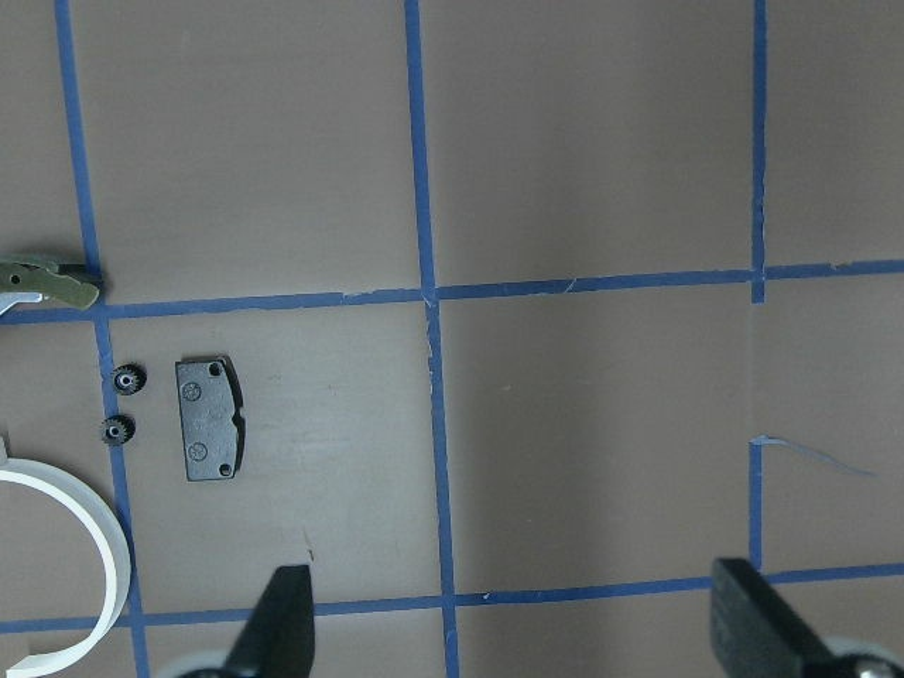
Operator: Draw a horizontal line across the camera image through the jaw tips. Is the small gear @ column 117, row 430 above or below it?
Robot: In the camera image, the small gear @ column 117, row 430 is above the jaw tips.
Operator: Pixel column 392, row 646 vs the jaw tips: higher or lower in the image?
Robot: Pixel column 392, row 646 is lower in the image.
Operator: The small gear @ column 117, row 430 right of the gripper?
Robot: no
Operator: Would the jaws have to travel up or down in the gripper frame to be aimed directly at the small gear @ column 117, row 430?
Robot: Move the gripper down.
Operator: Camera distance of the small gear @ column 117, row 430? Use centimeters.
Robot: I'd say 48.3 cm.
